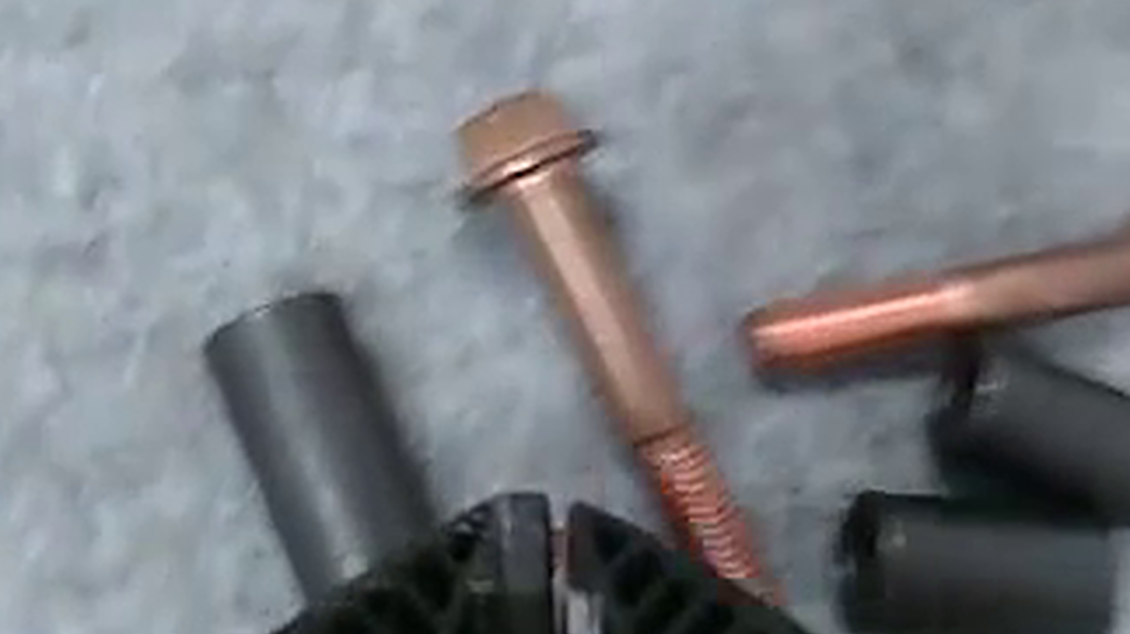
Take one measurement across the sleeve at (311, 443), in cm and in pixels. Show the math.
Real size ≈ 1.7 cm
Opposite edges: (251, 470), (395, 408)
Size in the image = √((395 − 251)² + (470 − 408)²) = 157 px
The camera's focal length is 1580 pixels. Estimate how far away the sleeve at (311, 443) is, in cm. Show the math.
Distance from the camera = focal length × real size ÷ size in the image = 1580 × 1.7 ÷ 157 = 17.1 cm
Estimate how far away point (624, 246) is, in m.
0.198
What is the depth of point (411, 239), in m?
0.191
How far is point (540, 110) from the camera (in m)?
0.186
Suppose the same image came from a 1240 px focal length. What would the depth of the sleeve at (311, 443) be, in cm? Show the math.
Distance from the camera = focal length × real size ÷ size in the image = 1240 × 1.7 ÷ 157 = 13.4 cm
